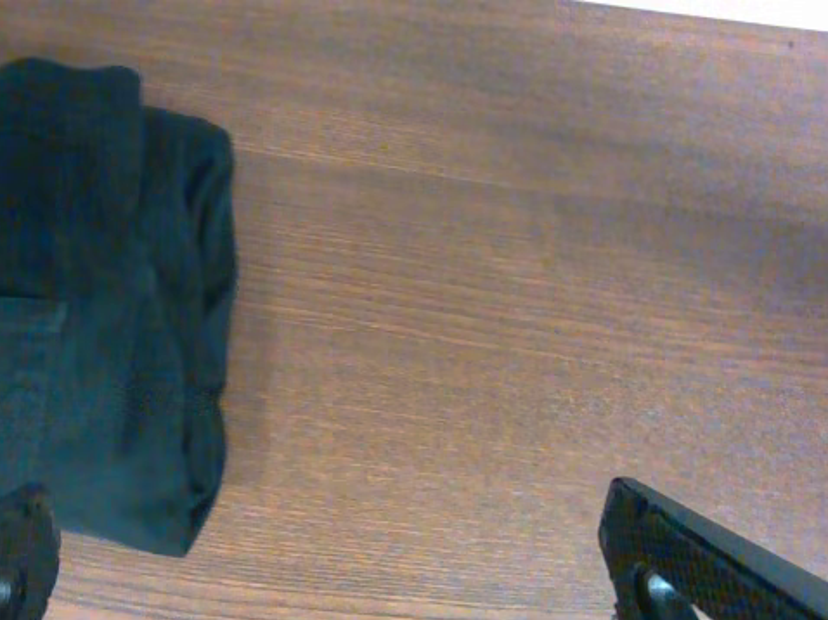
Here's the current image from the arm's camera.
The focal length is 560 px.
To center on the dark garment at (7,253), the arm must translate left.
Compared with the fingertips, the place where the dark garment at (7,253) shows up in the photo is higher.
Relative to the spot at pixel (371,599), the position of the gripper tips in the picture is higher.
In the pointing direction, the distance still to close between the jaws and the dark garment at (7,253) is 15.3 cm.
